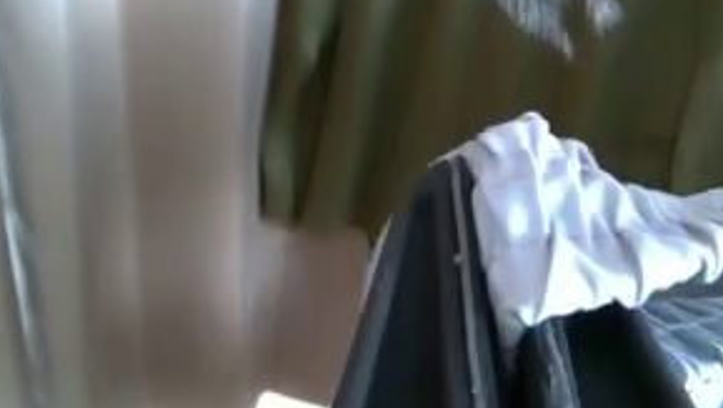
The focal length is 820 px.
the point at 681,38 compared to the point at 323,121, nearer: point at 681,38
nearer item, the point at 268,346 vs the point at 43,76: point at 43,76
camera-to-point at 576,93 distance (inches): 24
